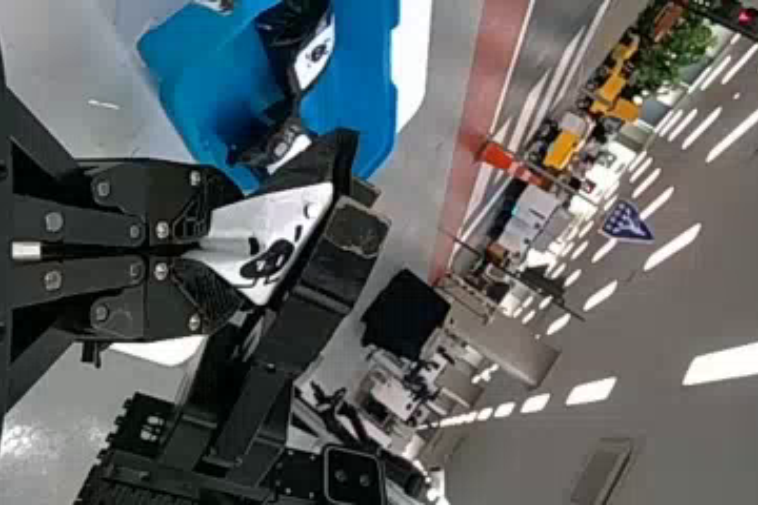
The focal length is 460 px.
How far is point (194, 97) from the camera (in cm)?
37.9
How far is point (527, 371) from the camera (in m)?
7.358
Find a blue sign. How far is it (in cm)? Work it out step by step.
Location: (624, 226)
Edge pixels: (609, 214), (654, 237)
Span in the image = √((654 − 609)² + (237 − 214)²) = 51 px
Real span ≈ 47.4 cm
Distance from the camera = focal length × real span / span in the image = 460 × 47.4 / 51 = 427.5 cm
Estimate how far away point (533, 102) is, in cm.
576.0
